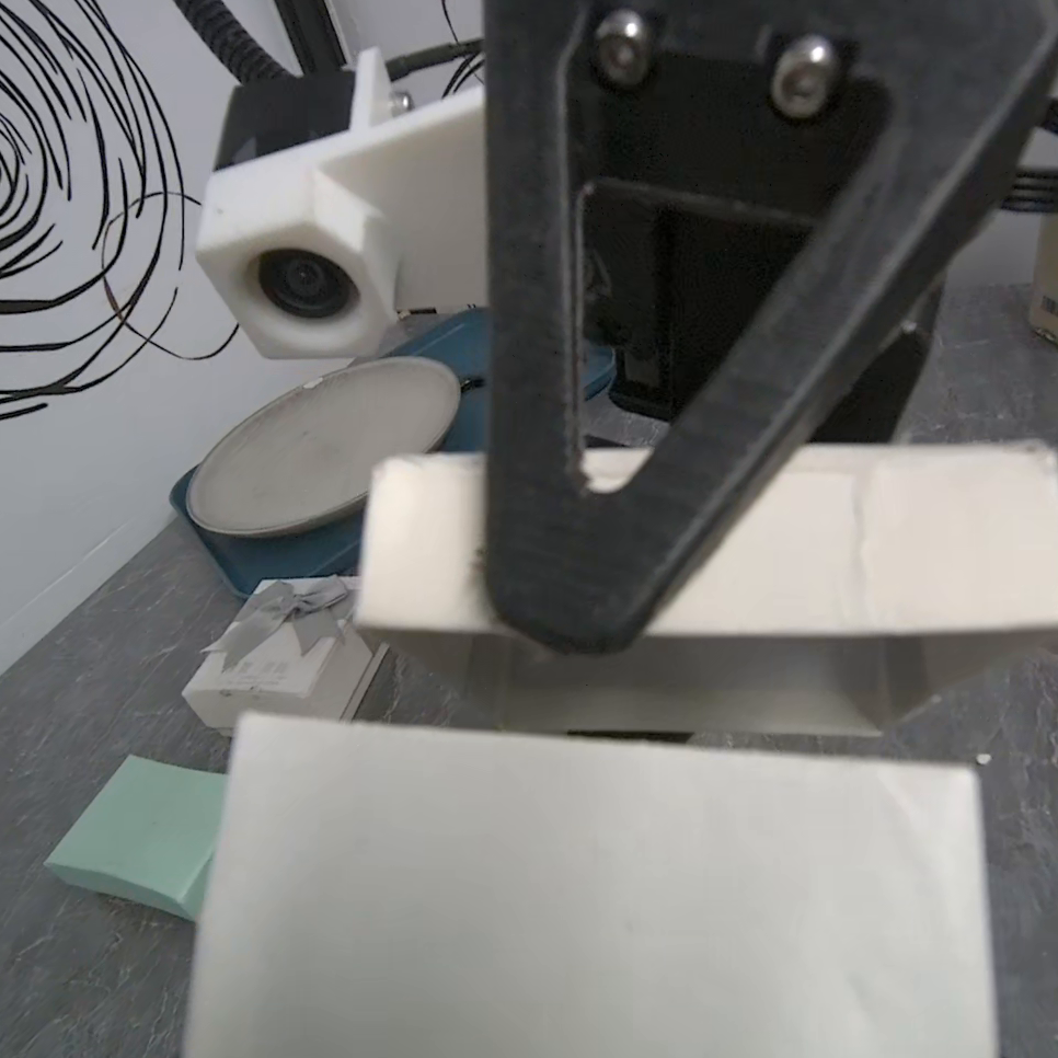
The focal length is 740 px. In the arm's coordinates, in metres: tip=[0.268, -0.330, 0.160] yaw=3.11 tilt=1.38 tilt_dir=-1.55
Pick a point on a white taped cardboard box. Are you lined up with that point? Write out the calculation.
White taped cardboard box: pixel (565, 963)
Where the gripper would land if lowered vertically: (592, 961)
Offset right in the picture ≈ 0.005 m (measured parallel to the ground, though from here the point appears left of the landing spot)
Offset up in the picture ≈ -0.014 m
Picture right, in the arm's axes = (cos(yaw), sin(yaw)) = (cos(3.11), sin(3.11)) = (-1.000, 0.032)
Picture up, in the arm's axes = (-sin(yaw), cos(yaw)) = (-0.032, -1.000)
Move = offset right * picture right + offset up * picture up = 0.005 * (-1.000, 0.032) + (-0.014) * (-0.032, -1.000) = (-0.005, 0.014) m
New position = tip + move = (0.268, -0.330) + (-0.005, 0.014) = (0.263, -0.316) m
Length of the move = sqrt((-0.005)^2 + 0.014^2) = 0.015 m
Lined up (within 0.02 m)? 0.015 < 0.02, so yes
